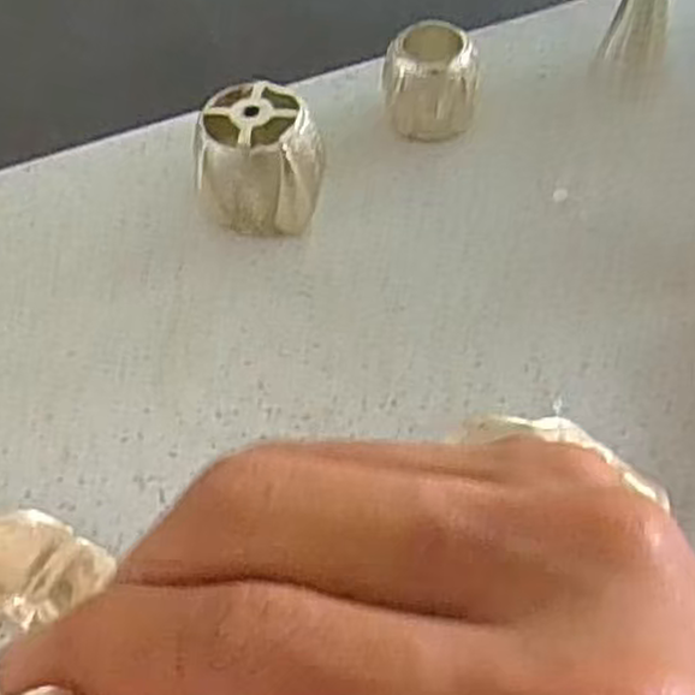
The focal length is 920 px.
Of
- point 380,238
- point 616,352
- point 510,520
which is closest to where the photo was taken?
point 510,520

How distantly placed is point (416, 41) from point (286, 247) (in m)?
0.082

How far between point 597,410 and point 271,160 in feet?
0.393

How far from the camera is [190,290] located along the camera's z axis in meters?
0.286

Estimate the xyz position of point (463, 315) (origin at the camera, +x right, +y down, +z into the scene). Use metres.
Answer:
(0.035, -0.010, 0.275)

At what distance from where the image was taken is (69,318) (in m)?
0.283

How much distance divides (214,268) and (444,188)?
0.081m

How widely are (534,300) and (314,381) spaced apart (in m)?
0.071

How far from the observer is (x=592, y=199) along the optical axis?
11.84 inches

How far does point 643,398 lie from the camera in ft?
0.839

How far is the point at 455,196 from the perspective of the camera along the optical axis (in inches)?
11.99

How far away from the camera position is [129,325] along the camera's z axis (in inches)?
11.02

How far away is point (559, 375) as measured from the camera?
10.30 inches

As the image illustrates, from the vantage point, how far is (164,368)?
27.0 cm

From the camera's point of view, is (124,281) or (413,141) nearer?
(124,281)

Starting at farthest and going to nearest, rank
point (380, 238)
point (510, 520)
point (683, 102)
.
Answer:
point (683, 102)
point (380, 238)
point (510, 520)

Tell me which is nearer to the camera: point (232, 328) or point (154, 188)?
point (232, 328)

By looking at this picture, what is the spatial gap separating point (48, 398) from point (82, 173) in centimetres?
9.4

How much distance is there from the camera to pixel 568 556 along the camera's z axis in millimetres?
108

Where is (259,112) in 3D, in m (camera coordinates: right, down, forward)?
(-0.027, -0.071, 0.279)

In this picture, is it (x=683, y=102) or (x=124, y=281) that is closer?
(x=124, y=281)

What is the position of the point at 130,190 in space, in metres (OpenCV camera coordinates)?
(-0.074, -0.054, 0.314)

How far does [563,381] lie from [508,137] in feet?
0.336
